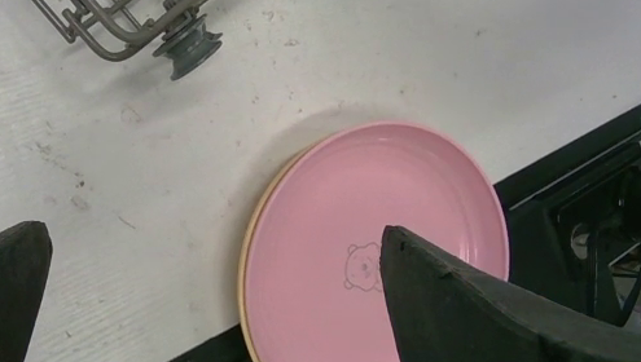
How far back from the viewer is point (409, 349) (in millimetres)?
128

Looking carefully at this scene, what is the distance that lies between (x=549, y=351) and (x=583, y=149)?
50.4cm

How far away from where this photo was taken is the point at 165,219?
1.078 feet

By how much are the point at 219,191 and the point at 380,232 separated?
0.117 m

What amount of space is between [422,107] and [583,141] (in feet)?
0.604

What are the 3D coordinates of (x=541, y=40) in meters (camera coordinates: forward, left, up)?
(0.510, -0.186, 0.120)

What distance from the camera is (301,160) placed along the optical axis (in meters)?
0.337

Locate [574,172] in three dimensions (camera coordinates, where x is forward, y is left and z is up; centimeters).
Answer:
(52.8, -21.9, 0.8)

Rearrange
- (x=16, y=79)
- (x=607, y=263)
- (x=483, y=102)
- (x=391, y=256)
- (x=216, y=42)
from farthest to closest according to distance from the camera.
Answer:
(x=607, y=263) → (x=483, y=102) → (x=16, y=79) → (x=216, y=42) → (x=391, y=256)

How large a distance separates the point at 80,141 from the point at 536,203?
373mm

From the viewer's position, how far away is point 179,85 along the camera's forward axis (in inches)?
13.19

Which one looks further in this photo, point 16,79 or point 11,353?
point 16,79

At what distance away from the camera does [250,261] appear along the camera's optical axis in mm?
323

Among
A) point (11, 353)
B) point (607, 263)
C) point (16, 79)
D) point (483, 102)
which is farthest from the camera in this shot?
point (607, 263)

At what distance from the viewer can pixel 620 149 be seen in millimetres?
563

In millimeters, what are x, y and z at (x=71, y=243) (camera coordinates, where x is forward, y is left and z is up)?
(299, 140, -36)

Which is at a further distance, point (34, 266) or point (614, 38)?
point (614, 38)

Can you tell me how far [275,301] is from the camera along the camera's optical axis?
34.9cm

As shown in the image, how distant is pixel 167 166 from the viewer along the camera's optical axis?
1.083 feet

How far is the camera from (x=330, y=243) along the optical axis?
0.375 m

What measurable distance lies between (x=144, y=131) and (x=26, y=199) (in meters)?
0.078

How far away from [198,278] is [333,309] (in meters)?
0.094

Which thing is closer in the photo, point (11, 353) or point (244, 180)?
point (11, 353)
